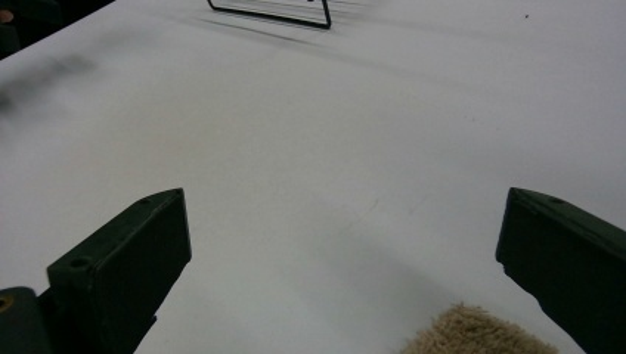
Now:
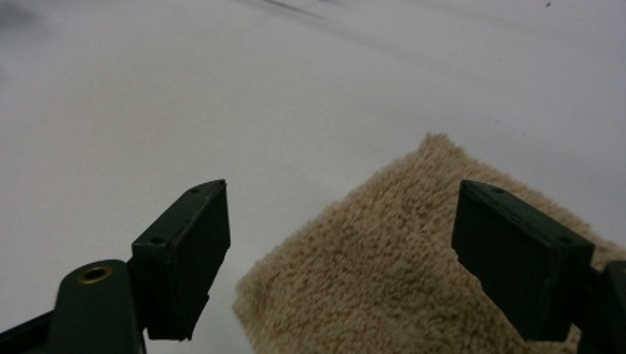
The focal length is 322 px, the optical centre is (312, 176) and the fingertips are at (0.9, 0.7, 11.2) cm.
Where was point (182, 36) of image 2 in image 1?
[204, 71]
